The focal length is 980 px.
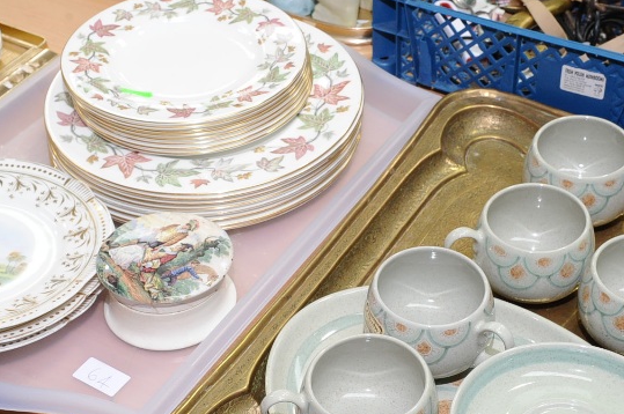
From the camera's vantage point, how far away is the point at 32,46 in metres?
1.46

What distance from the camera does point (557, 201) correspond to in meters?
1.04

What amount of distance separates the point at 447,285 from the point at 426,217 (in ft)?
0.61

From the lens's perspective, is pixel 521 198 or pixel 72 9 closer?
pixel 521 198

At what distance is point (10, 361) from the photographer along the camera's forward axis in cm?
103

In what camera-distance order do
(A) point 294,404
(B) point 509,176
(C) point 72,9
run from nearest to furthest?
(A) point 294,404
(B) point 509,176
(C) point 72,9

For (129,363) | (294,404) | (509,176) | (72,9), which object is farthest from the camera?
(72,9)

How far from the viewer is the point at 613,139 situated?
3.67 ft

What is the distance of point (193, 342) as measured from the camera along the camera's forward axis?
1.02m

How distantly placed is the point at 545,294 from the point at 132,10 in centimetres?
70

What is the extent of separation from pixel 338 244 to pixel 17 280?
35 centimetres

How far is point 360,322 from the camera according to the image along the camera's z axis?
1.00 metres

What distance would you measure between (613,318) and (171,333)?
44cm

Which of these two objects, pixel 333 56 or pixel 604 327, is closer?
pixel 604 327

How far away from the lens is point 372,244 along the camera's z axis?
1107 mm

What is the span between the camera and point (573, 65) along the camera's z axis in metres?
1.20

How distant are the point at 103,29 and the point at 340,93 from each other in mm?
328

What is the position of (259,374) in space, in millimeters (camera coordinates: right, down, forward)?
(-52, 166, 962)

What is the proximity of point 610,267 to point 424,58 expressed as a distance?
449 mm

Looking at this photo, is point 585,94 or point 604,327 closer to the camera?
point 604,327

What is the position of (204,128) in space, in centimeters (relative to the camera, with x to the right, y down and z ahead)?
(-12, -9, 114)

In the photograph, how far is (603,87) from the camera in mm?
1198

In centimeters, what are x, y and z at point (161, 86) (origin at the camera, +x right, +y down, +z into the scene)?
(-19, -15, 124)
